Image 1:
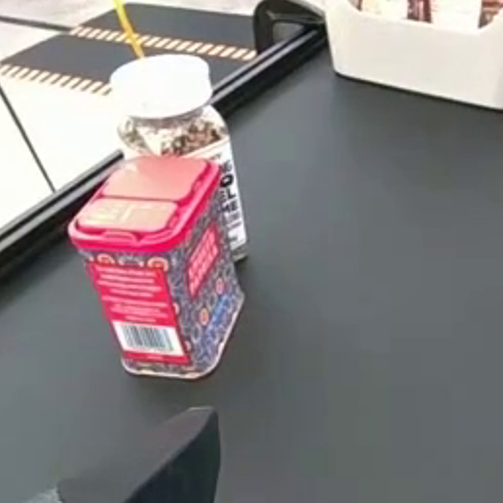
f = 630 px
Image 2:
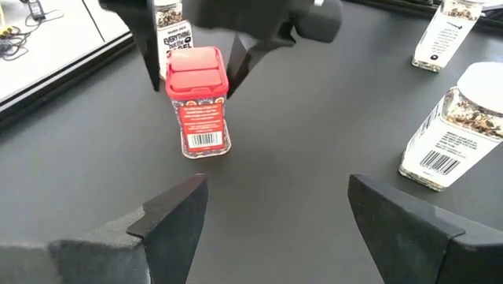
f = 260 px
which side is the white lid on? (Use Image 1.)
left
